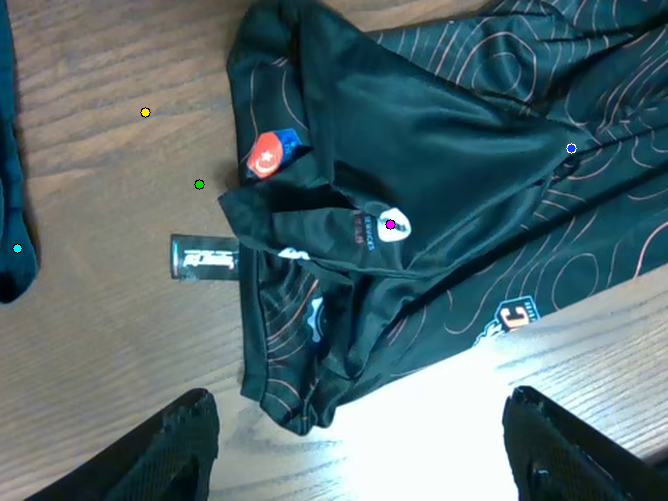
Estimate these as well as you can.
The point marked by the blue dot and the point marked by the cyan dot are 36.8 cm apart.
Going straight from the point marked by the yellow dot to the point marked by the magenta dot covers 18.0 cm.
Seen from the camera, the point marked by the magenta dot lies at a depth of 26.9 cm.
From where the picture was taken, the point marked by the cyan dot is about 30.3 cm away.
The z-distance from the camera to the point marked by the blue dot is 28.9 cm.
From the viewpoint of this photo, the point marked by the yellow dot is 30.7 cm away.
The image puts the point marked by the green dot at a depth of 31.3 cm.
